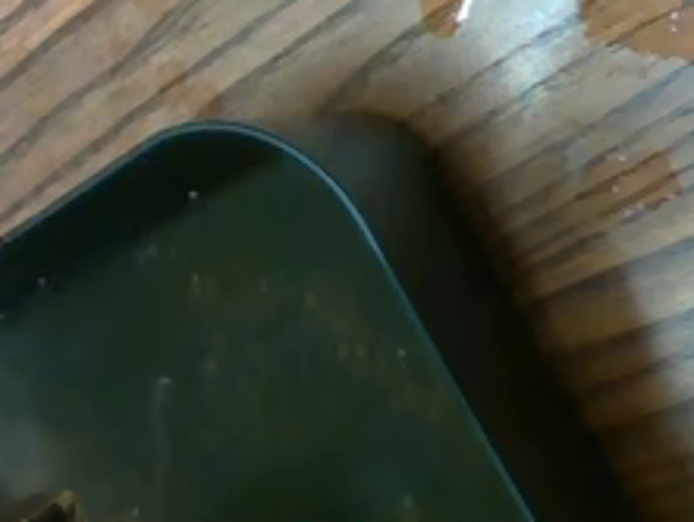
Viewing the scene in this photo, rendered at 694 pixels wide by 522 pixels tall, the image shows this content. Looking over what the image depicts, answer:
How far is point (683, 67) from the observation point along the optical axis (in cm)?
15.7

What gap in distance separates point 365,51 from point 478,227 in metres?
0.037

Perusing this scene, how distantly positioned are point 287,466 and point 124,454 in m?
0.040

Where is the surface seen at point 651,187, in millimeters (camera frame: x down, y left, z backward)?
(-12, -52, -167)

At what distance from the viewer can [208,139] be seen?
16.1 cm

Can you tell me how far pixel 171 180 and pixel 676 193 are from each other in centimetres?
8.8

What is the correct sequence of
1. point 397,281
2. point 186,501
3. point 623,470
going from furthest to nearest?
point 186,501 → point 623,470 → point 397,281

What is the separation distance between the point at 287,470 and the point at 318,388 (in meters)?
0.022

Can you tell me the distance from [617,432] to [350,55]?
8.4 centimetres

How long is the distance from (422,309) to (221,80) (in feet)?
0.235

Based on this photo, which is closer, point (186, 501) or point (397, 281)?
point (397, 281)

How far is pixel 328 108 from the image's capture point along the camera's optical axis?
190 mm

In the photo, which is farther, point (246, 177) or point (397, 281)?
point (246, 177)

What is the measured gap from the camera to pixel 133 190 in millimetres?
184

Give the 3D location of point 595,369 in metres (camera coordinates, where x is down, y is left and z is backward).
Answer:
(0.020, -0.045, -0.183)

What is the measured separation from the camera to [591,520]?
17.1 cm

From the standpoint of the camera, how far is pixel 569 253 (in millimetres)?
178

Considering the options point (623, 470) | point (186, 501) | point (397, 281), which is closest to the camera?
point (397, 281)

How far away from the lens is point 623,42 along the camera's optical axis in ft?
0.527

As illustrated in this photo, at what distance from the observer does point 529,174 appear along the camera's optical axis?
0.176 m

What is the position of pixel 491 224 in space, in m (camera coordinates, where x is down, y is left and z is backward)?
(-0.006, -0.026, -0.183)

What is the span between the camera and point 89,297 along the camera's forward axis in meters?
0.225
